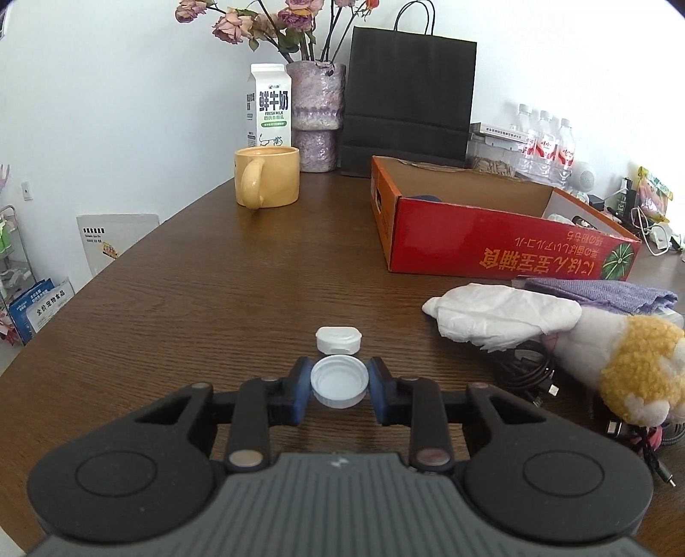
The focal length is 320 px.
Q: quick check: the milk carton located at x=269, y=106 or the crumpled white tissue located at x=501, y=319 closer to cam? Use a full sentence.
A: Out of the milk carton located at x=269, y=106 and the crumpled white tissue located at x=501, y=319, closest to the camera is the crumpled white tissue.
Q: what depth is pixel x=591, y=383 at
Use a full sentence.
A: The depth at pixel x=591, y=383 is 5.6 in.
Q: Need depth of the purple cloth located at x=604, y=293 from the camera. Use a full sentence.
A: The purple cloth located at x=604, y=293 appears at a camera distance of 7.9 in.
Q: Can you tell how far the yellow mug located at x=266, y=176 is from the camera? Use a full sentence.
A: The yellow mug located at x=266, y=176 lies at roughly 15.8 in from the camera.
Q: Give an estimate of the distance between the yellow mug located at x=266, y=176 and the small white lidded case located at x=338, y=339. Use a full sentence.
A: A straight line from the yellow mug located at x=266, y=176 to the small white lidded case located at x=338, y=339 would be 11.5 in long.
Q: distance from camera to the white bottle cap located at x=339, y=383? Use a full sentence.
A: The depth of the white bottle cap located at x=339, y=383 is 5.6 in.
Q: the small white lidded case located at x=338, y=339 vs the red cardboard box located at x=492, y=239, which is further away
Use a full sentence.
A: Of the small white lidded case located at x=338, y=339 and the red cardboard box located at x=492, y=239, the one sitting further away is the red cardboard box.
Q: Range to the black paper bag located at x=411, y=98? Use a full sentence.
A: From the lens, the black paper bag located at x=411, y=98 is about 21.4 in away.
